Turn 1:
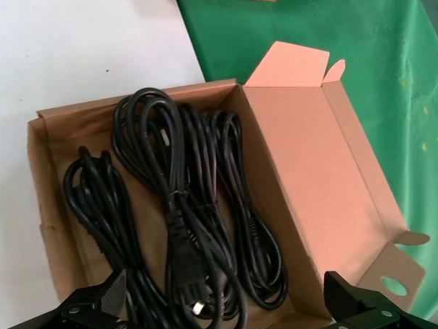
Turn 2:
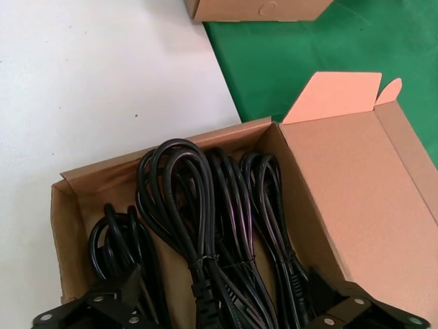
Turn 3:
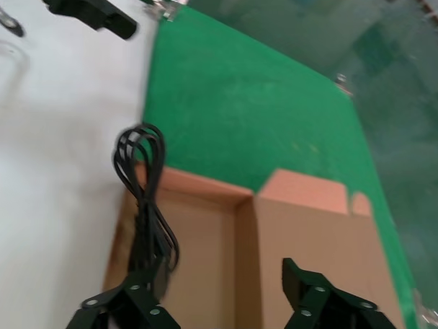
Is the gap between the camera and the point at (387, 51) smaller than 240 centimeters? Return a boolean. False
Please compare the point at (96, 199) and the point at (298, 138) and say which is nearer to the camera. The point at (96, 199).
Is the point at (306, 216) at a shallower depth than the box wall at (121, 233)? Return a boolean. False
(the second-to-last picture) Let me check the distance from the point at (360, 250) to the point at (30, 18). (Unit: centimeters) About 37.7 centimeters.
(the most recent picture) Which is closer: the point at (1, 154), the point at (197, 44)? The point at (1, 154).
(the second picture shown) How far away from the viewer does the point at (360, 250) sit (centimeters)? About 24.2 centimeters.
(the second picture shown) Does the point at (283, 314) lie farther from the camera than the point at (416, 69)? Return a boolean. False
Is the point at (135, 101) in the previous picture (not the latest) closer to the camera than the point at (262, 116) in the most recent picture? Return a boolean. True
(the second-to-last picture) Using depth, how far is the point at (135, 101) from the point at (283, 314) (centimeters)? About 23.1 centimeters.
